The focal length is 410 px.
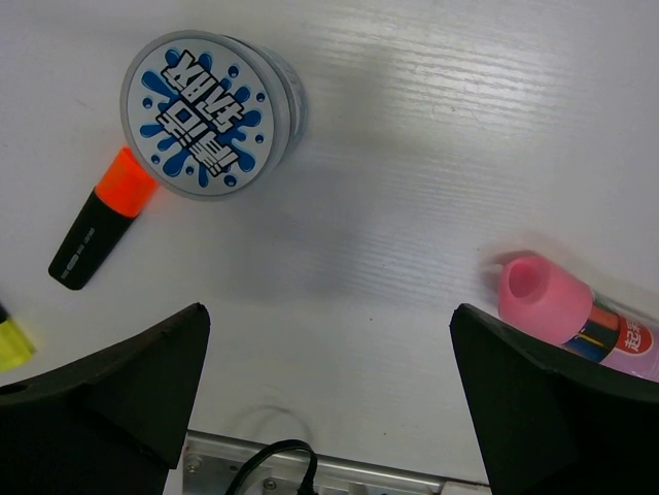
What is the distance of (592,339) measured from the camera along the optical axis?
0.213 m

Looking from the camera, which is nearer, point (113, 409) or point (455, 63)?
point (113, 409)

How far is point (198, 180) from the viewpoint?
16.2 cm

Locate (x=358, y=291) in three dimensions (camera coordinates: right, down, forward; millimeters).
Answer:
(14, 24, 255)

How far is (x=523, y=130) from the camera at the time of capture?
211 millimetres

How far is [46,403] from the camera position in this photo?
65mm

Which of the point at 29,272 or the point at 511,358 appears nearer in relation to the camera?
the point at 511,358

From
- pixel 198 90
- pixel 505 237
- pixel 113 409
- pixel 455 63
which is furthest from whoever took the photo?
pixel 505 237

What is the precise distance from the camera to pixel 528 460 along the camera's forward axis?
0.091 metres

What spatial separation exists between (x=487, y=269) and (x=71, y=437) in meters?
0.221

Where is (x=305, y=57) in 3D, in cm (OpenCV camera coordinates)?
(-1.6, -9.9, 20.5)

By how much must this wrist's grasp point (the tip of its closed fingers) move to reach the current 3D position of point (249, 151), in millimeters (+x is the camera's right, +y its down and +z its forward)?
(-31, -61, 7)

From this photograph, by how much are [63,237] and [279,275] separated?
140 mm

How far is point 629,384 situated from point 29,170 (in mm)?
298

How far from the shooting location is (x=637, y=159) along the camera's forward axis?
21.2 centimetres

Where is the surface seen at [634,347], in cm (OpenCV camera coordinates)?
(15.8, 5.0, 21.3)

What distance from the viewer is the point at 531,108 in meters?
0.207

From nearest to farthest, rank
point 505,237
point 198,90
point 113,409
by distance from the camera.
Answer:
point 113,409 → point 198,90 → point 505,237

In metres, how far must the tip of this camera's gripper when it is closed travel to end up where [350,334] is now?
0.124

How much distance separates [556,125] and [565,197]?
0.132 feet

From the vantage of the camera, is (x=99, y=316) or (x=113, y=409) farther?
(x=99, y=316)

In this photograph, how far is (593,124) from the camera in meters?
0.207

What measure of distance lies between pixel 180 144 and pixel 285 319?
14.1cm

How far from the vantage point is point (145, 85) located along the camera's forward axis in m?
0.149

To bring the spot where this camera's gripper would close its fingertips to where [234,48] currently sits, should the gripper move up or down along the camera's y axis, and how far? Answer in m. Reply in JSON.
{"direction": "up", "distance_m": 0.094}

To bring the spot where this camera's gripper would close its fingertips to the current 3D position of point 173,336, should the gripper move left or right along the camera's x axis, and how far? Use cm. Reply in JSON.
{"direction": "left", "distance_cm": 4.4}

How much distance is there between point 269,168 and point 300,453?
0.774 feet
